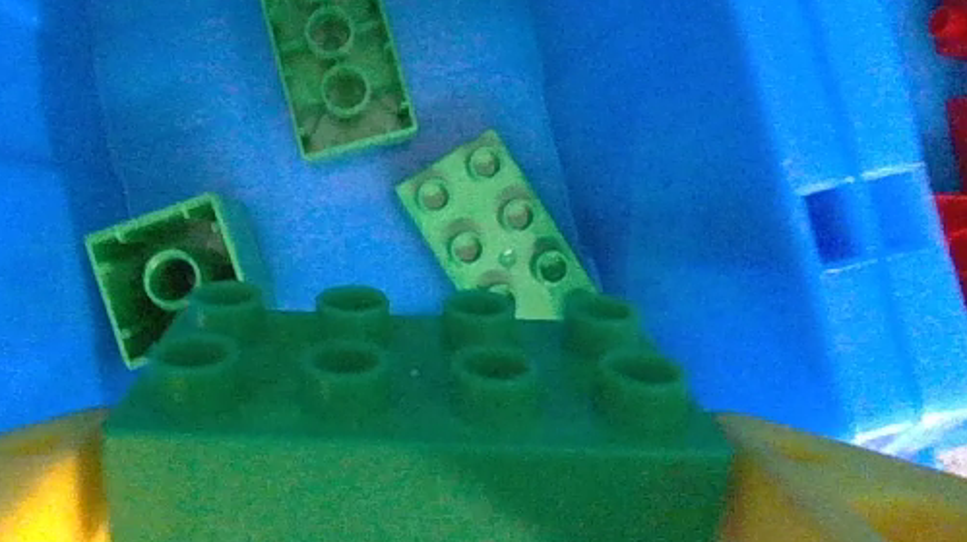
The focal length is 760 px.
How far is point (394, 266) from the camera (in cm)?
21.6
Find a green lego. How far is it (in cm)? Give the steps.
Position in the image: (347, 93)
Edge pixels: (274, 48), (387, 19)
Apparent size = √((387 - 274)² + (48 - 19)²) = 117 px
Physical size ≈ 3.1 cm
Distance from the camera = focal length × physical size / apparent size = 760 × 3.1 / 117 = 20.1 cm
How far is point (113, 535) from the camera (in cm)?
7.7
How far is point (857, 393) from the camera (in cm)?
11.1
